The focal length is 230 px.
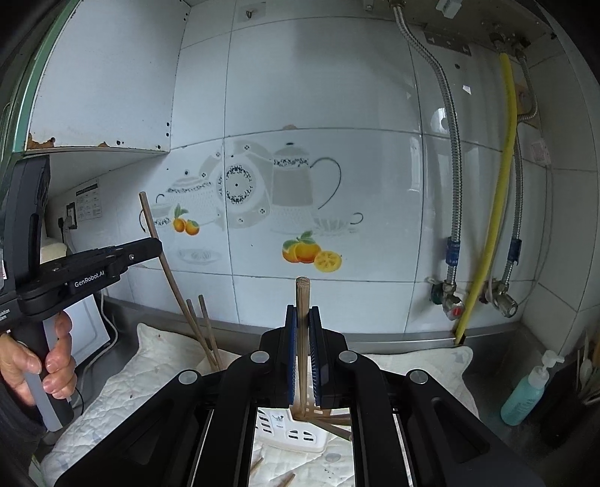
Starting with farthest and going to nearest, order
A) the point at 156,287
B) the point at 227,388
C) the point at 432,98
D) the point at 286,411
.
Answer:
the point at 156,287
the point at 432,98
the point at 286,411
the point at 227,388

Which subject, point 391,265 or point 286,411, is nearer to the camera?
point 286,411

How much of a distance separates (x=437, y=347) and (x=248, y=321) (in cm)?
38.2

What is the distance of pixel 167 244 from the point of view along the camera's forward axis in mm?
427

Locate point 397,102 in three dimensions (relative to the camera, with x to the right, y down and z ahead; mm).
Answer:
(157, -244, 285)

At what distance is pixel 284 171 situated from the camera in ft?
1.149

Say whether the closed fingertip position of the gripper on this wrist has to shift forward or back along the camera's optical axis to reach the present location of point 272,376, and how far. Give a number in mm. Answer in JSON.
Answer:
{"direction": "back", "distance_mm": 56}

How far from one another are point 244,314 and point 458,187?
44.0cm

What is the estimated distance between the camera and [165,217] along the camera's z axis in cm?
40.9

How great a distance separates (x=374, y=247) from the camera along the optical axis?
36.1 cm

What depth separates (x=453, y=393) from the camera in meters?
0.328

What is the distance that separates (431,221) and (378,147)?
14.9cm

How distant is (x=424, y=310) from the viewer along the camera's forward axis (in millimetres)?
377

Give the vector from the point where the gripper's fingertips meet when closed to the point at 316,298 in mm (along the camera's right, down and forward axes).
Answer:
(29, 41, 275)

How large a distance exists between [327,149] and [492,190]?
1.006ft

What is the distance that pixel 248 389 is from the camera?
6.2cm

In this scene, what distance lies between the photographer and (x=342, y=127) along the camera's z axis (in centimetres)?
31.5

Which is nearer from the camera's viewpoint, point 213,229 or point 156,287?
point 213,229

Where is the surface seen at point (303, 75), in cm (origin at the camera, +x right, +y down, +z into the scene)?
(0.8, -29.5, 29.6)

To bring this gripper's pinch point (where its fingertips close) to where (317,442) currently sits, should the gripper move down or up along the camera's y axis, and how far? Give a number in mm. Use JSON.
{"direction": "down", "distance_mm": 235}

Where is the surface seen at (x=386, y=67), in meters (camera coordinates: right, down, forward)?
(0.145, -0.310, 0.268)

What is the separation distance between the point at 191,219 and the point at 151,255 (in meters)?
0.237

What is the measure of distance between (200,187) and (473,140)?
0.492 m

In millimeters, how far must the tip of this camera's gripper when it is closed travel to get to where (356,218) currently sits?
258

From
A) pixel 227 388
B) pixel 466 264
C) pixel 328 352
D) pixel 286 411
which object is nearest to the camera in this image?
pixel 227 388

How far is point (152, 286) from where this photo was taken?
0.471 metres
